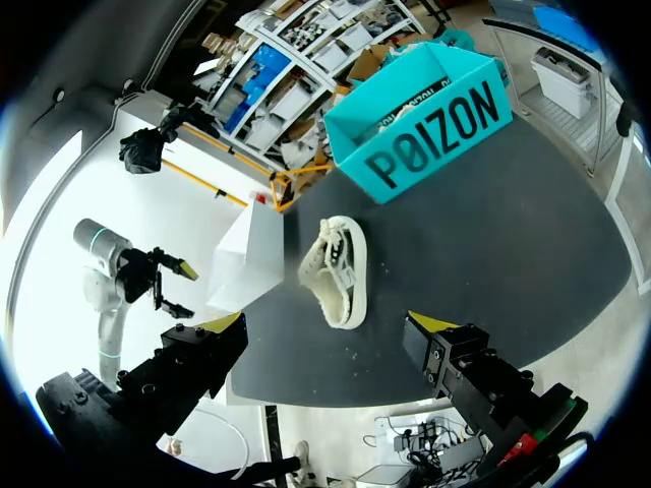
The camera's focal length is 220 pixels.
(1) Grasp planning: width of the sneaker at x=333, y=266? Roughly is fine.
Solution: ~0.14 metres
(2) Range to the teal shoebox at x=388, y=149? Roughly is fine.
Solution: ~0.36 metres
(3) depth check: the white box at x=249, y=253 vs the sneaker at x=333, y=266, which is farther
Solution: the white box
